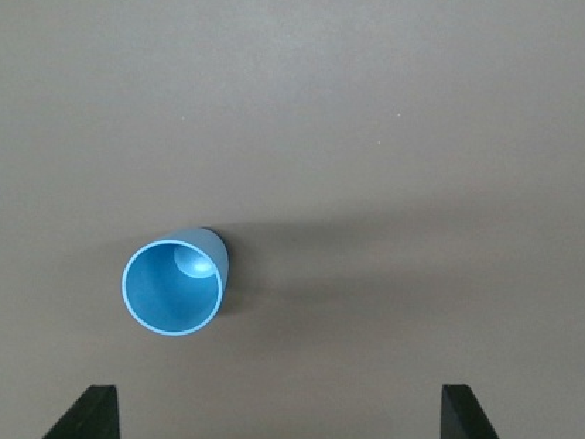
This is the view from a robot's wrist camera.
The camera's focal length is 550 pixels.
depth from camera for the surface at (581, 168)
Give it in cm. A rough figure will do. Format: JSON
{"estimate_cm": 52}
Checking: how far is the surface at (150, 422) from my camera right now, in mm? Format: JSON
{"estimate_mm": 589}
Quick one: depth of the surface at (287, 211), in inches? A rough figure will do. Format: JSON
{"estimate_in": 21}
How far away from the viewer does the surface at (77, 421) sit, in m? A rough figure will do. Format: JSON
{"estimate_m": 0.13}
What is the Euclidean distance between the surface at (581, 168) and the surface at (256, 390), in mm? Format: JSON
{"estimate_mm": 396}
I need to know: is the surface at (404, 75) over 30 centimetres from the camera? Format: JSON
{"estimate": true}
